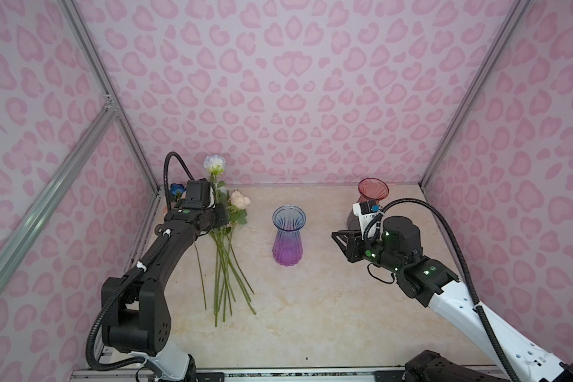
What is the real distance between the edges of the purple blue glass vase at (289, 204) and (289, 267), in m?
0.239
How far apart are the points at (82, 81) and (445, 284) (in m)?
1.062
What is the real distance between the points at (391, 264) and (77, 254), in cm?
84.7
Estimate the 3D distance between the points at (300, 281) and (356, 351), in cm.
26.3
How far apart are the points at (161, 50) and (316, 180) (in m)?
0.753
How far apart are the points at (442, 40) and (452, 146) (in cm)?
39.4
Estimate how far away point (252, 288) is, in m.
0.938
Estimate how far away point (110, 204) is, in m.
0.961
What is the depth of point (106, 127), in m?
0.888
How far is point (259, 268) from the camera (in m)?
0.981
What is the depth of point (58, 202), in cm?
69.0
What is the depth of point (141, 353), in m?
0.469
